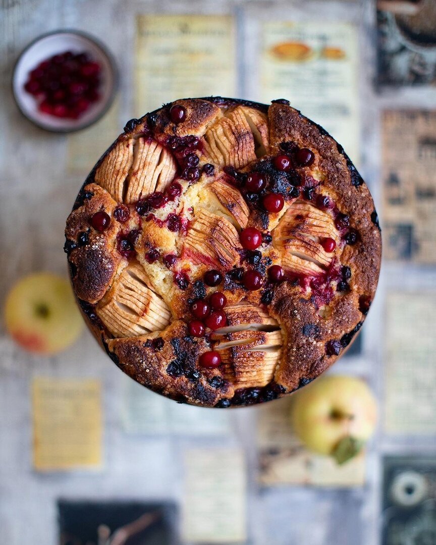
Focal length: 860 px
With the gripper opened to 3 cm, will the yellow apple at column 334, row 415 fit between the fingers? (yes/no)
no
distance from camera to the white ceramic bowl at column 54, row 48, in centimeters?
around 76.9 cm
Exceeds 18 cm in width: the white ceramic bowl at column 54, row 48? (yes/no)
no
Please identify which of the round apple pie at column 224, row 250 and the bowl of cranberries at column 65, row 80 is nearest the camera.
the round apple pie
What is the distance between the camera and the yellow apple at column 334, row 415, in centimeters?
around 76.1 cm
Tell me how wide the bowl of cranberries at column 65, row 80 is. Use centimeters.
around 9.3 cm
How wide is the round apple pie at column 224, row 250 from the gripper's point of view, in centimeters?
around 22.6 cm
